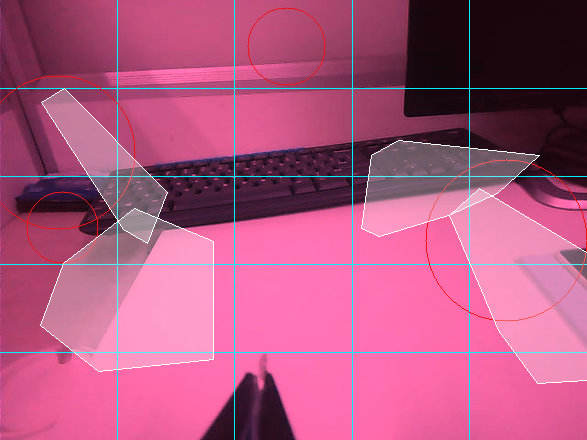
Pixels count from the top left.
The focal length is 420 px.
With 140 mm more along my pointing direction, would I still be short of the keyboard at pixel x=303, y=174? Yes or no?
yes
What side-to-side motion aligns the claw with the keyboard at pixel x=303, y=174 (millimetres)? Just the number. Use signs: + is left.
-8
